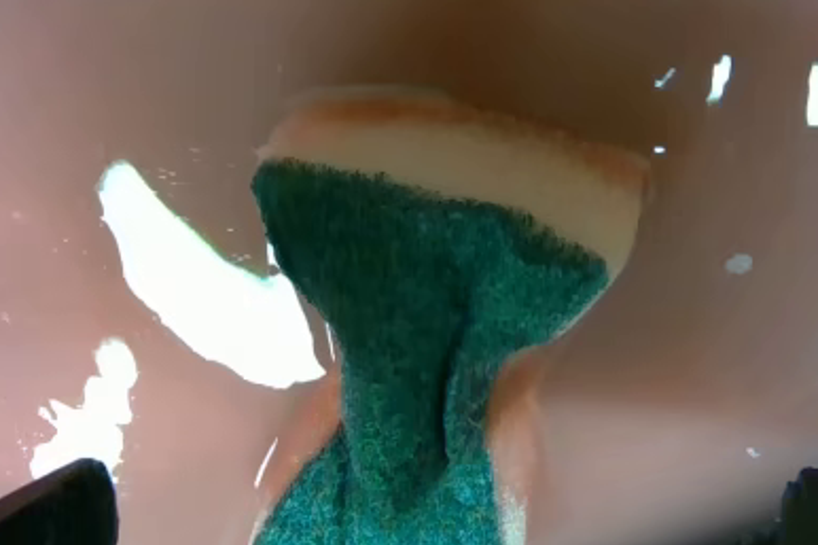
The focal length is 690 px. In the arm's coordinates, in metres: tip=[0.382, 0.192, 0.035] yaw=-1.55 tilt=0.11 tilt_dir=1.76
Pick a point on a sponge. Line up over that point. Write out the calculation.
Sponge: pixel (450, 213)
Where the gripper would land: (448, 463)
Offset right in the image ≈ 0.000 m
Offset up in the image ≈ 0.040 m
Image right, in the arm's axes = (cos(yaw), sin(yaw)) = (cos(-1.55), sin(-1.55)) = (0.021, -1.000)
Image up, in the arm's axes = (-sin(yaw), cos(yaw)) = (1.000, 0.021)
Move = offset right × image right + offset up × image up = 0.000 × (0.021, -1.000) + 0.040 × (1.000, 0.021) = (0.040, 0.001) m
New position = tip + move = (0.382, 0.192) + (0.040, 0.001) = (0.422, 0.193) m
Length of the move = √(0.040² + 0.001²) = 0.040 m
Already lined up (within 0.02 m)? 0.040 ≥ 0.02, so no
